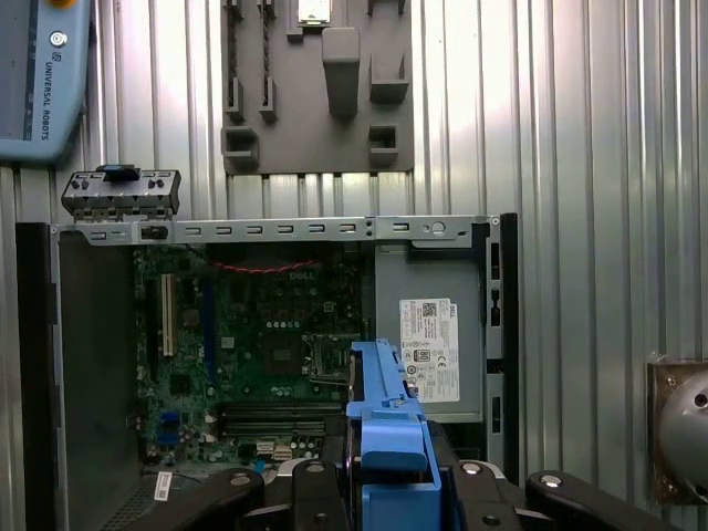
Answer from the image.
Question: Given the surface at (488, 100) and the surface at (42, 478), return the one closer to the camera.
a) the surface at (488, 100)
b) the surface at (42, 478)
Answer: b)

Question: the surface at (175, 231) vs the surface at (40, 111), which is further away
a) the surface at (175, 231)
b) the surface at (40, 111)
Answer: b)

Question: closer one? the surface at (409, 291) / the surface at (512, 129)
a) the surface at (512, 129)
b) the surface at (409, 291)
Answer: b)

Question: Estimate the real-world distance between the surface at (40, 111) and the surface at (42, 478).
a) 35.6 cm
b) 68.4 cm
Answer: a)

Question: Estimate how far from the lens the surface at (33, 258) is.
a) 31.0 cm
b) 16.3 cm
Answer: a)

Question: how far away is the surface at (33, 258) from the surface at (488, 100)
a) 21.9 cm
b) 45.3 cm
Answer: b)

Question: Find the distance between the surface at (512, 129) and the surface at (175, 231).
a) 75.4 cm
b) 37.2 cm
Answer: b)

